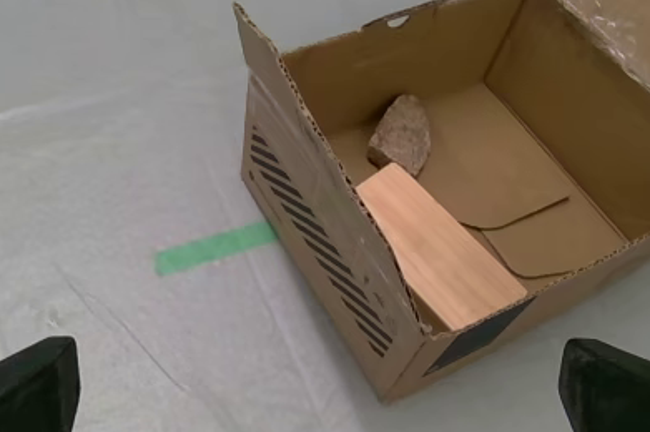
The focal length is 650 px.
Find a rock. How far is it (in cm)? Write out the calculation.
Pixel: (401, 137)
Edge pixels: (379, 123), (429, 148)
Apparent size = sqrt((429 - 379)^2 + (148 - 123)^2) = 56 px
Physical size: about 4.3 cm
Depth = focal length * physical size / apparent size = 650 * 4.3 / 56 = 49.9 cm
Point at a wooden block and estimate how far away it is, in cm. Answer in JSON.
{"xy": [449, 270], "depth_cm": 40.2}
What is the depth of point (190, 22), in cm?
55.2
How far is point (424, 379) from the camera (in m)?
0.390
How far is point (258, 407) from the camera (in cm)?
39.5
